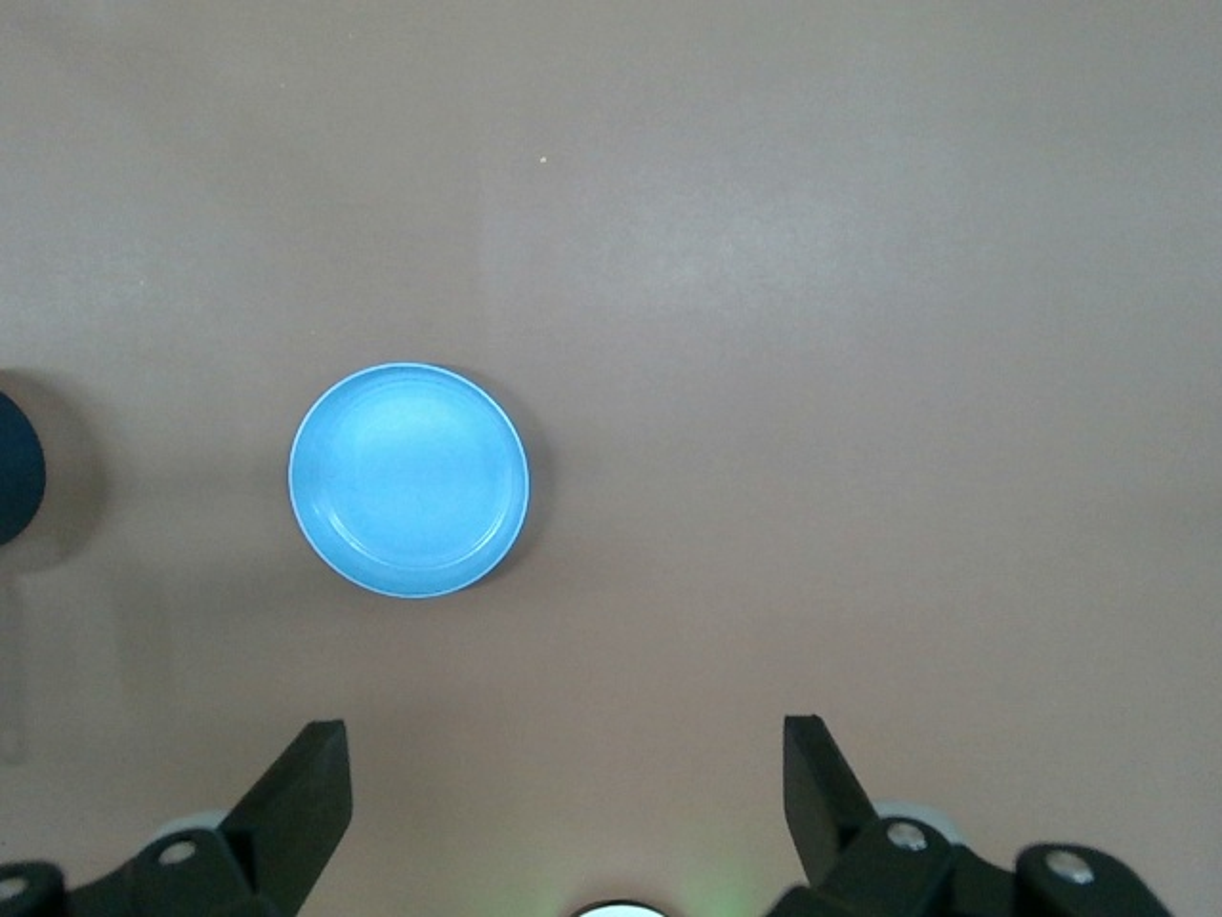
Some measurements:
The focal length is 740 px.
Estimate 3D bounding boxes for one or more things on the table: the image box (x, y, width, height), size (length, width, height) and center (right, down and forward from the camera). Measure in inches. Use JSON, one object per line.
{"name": "blue plate", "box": [288, 363, 241, 235], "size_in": [7.6, 7.6, 1.0], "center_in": [-6.6, 0.8, 24.6]}

